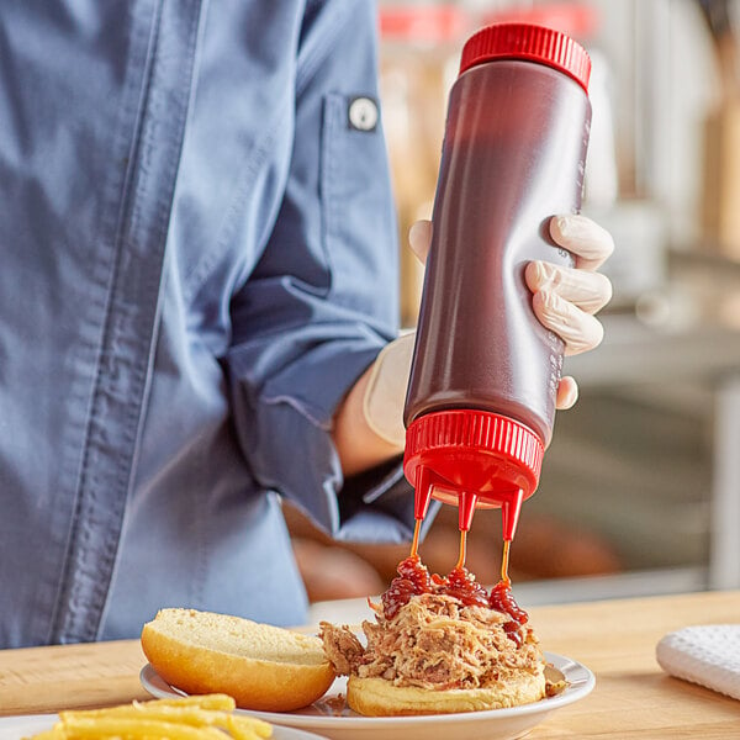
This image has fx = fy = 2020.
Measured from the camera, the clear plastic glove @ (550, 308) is 42.3 in away.
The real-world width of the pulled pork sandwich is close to 4.4 in.
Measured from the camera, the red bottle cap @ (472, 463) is 41.5 in away.
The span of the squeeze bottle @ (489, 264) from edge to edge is 3.0 in.
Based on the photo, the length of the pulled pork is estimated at 4.5 in.
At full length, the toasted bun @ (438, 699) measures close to 4.0 in.
